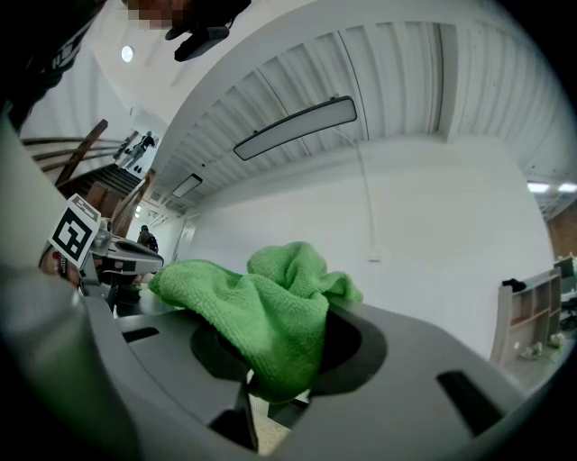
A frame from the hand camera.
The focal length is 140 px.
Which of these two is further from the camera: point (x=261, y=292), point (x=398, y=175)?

Point (x=398, y=175) is more distant.

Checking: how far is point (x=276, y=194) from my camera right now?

Depth: 1.62 metres.

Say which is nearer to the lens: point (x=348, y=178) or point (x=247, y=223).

That would be point (x=348, y=178).

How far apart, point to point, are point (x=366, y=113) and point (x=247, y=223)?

About 1.80 metres apart.

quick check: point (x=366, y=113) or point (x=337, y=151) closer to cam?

The nearer one is point (x=366, y=113).

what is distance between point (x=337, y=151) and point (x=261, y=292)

roughly 1.74 metres

